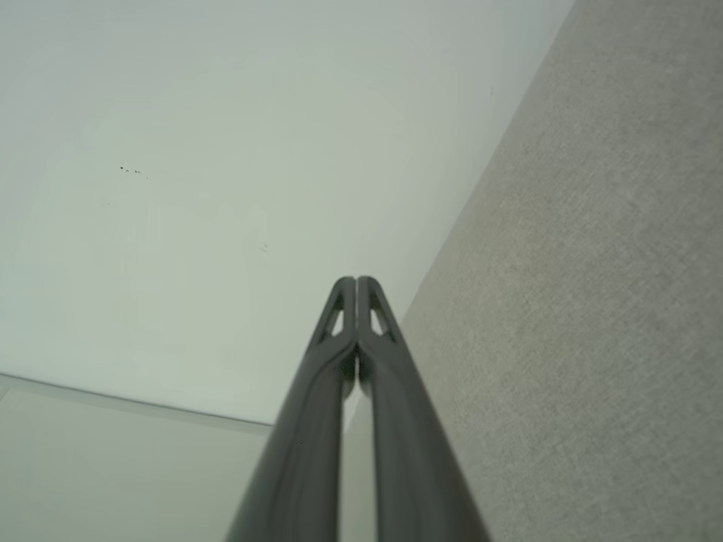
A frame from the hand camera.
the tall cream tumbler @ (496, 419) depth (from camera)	not in the image
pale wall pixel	(137, 98)
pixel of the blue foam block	blue foam block not found
